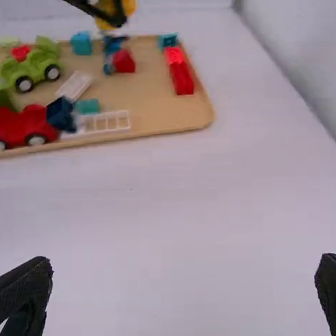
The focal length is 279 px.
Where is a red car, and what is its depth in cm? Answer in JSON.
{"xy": [17, 126], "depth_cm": 36.1}
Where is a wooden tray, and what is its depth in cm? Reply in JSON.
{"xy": [156, 122], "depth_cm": 43.0}
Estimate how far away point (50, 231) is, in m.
0.32
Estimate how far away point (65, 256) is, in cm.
30.2
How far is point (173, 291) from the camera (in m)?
0.29
